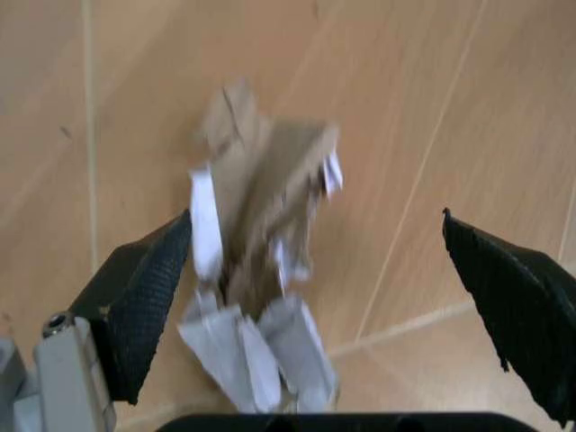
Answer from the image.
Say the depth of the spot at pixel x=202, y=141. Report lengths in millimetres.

approximately 294 millimetres

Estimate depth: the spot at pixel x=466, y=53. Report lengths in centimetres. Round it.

approximately 36 centimetres

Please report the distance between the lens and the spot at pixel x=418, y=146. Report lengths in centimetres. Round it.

approximately 32 centimetres

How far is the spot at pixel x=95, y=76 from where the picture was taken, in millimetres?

approximately 300 millimetres

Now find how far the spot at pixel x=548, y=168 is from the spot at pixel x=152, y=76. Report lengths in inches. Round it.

approximately 18 inches

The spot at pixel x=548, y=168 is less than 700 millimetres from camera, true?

yep

